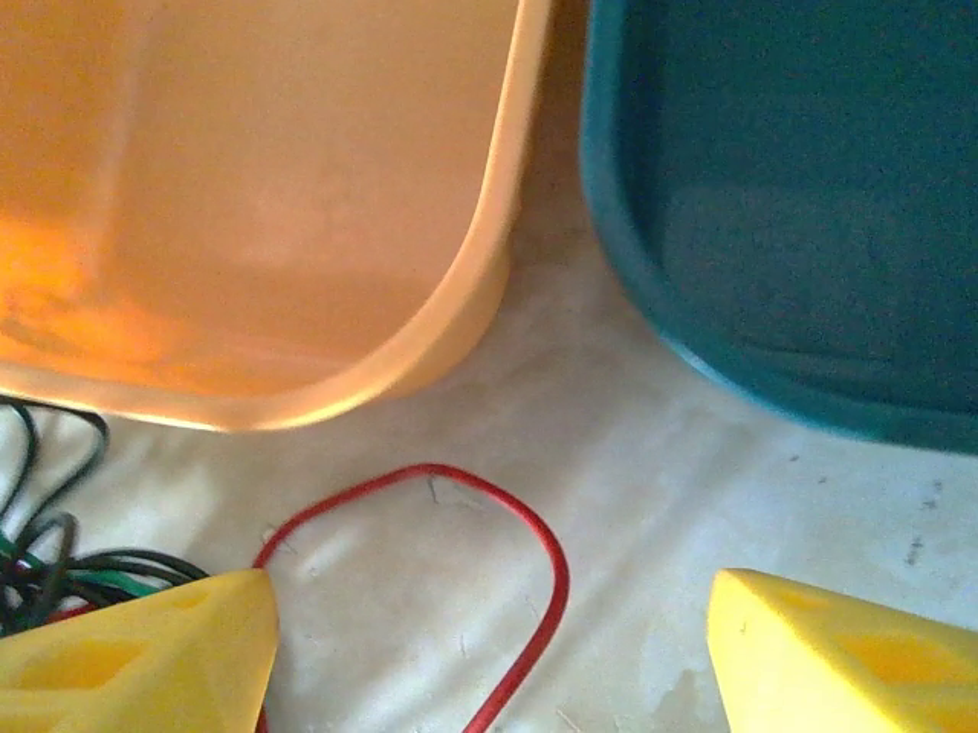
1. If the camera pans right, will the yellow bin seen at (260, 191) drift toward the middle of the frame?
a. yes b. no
b. no
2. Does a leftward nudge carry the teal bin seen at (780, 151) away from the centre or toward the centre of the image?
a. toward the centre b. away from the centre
a. toward the centre
